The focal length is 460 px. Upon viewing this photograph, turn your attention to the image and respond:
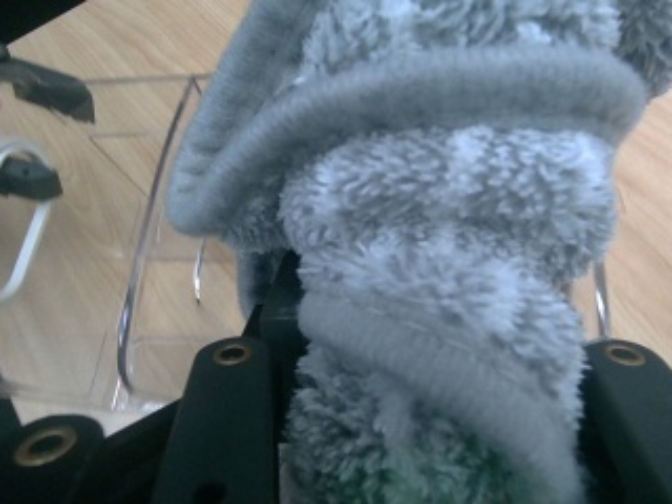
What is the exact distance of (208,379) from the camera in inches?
2.74

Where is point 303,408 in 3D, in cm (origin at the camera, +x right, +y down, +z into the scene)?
(-0.5, 2.5, 7.2)

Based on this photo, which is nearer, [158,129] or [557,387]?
[557,387]

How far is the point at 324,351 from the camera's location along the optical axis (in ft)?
0.23

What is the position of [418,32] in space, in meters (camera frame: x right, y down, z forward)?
(0.012, -0.031, 0.064)

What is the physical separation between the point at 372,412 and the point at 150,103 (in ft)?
1.27

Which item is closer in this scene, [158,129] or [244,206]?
[244,206]

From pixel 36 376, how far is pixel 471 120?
1.093 ft

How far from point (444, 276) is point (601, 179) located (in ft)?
0.09

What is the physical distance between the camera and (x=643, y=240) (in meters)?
0.28

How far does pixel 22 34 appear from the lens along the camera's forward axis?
44.6cm

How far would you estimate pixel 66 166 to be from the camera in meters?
0.37

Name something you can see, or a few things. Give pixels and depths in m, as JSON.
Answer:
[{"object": "organizer", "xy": [72, 261], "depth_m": 0.334}, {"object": "bunched cloth", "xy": [439, 211], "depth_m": 0.064}]

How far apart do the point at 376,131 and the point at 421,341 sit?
31mm

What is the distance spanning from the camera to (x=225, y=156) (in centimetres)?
7.9

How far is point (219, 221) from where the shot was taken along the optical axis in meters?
0.09

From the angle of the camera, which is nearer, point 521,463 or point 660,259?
point 521,463

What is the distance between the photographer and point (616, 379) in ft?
0.21
